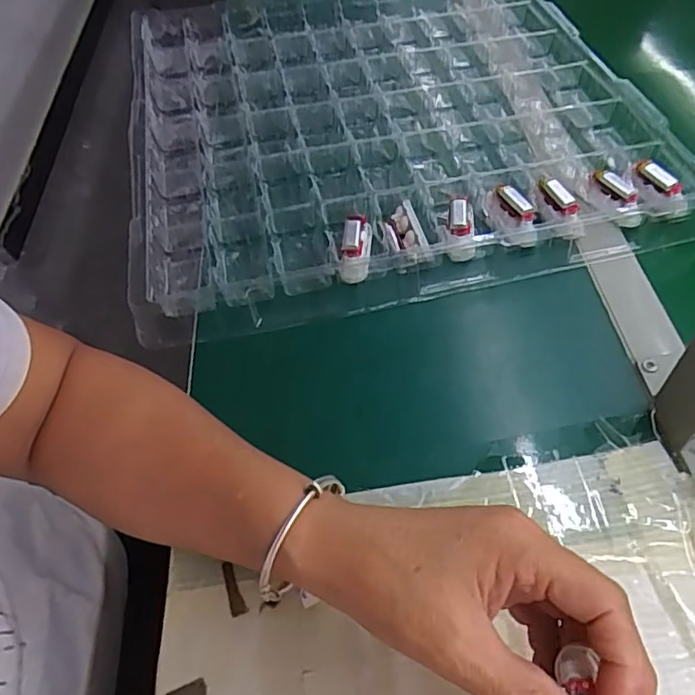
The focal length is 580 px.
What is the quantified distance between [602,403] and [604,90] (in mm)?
351

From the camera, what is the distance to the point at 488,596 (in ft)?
0.729

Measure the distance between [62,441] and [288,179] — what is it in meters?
0.298

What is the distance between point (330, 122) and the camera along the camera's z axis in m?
0.571

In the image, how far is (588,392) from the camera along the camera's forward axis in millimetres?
373

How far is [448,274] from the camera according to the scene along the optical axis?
1.432 feet

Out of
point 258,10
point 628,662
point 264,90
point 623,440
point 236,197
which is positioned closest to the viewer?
point 628,662

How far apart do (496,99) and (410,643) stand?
52.2 cm

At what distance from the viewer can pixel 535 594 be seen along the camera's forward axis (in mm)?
224

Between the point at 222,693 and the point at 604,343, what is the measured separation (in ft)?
1.026

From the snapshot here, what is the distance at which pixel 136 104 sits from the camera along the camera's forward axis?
22.26 inches

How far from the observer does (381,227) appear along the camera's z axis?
18.13 inches

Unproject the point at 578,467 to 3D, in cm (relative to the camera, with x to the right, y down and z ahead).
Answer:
(14.0, 7.2, 34.3)

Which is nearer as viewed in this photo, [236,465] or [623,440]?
[236,465]

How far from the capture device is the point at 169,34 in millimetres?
673

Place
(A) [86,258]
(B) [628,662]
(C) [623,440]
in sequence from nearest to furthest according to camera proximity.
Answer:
(B) [628,662] → (C) [623,440] → (A) [86,258]

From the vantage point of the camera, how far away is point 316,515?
0.865 ft

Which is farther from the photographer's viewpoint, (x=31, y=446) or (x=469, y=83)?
(x=469, y=83)

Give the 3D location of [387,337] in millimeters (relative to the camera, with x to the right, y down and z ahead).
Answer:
(30, -8, 415)

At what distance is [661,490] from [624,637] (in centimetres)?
14.8

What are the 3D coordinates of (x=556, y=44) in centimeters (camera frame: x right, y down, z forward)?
(23.0, -33.4, 61.6)

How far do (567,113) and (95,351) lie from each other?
450 millimetres

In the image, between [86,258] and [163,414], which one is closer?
[163,414]
